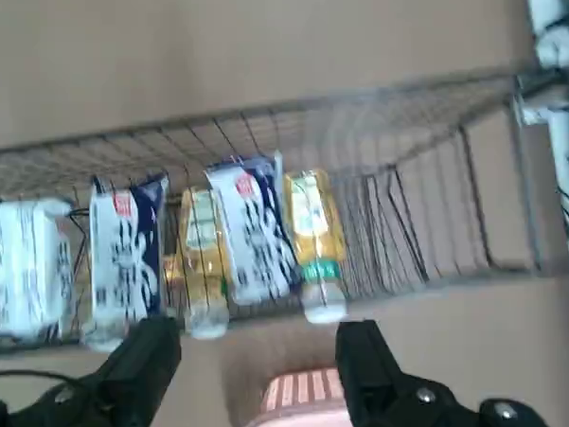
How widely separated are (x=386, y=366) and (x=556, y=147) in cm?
65.3

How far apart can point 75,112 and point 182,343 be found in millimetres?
419

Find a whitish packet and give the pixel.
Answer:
(250, 227)

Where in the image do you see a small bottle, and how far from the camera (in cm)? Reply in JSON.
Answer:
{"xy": [311, 238], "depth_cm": 36.1}

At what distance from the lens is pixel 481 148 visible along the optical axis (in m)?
0.591

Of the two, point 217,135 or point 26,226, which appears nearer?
point 26,226

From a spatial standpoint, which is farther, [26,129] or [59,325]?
[26,129]

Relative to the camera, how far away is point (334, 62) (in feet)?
1.953

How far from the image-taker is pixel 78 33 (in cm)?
60.1

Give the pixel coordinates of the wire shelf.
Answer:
(425, 238)

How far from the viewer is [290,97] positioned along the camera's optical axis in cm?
59.5

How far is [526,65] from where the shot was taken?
1.932 feet

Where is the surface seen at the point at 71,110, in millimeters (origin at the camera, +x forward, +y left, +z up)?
(600, 352, 171)

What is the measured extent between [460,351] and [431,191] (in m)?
0.264

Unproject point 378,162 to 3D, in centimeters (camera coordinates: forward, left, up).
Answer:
(59.3, -15.2, 8.3)

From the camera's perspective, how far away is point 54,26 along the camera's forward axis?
60.2cm

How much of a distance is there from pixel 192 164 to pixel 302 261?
1.033ft

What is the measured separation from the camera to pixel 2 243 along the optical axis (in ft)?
0.736

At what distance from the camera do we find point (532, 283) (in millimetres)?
589

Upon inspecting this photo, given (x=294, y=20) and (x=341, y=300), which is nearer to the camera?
(x=341, y=300)
